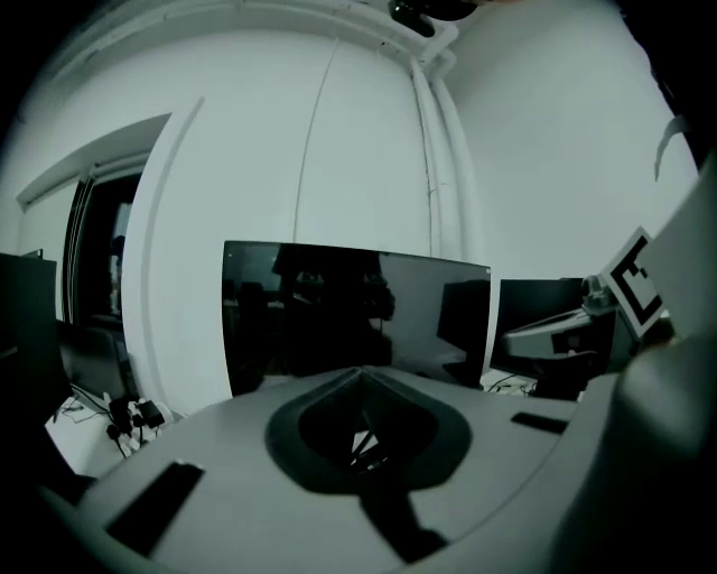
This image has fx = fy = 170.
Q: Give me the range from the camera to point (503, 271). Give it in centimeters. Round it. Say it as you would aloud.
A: Sixty-nine centimetres.
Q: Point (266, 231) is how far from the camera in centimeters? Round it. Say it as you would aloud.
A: Forty-three centimetres.
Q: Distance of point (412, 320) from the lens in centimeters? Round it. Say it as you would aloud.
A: Thirty-three centimetres.
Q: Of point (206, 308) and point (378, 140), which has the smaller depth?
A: Point (206, 308).
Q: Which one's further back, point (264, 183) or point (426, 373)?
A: Point (264, 183).
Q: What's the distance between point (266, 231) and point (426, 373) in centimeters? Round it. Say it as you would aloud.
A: Fifty-five centimetres.
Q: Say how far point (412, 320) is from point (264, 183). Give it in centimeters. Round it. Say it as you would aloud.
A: Fifty-five centimetres.
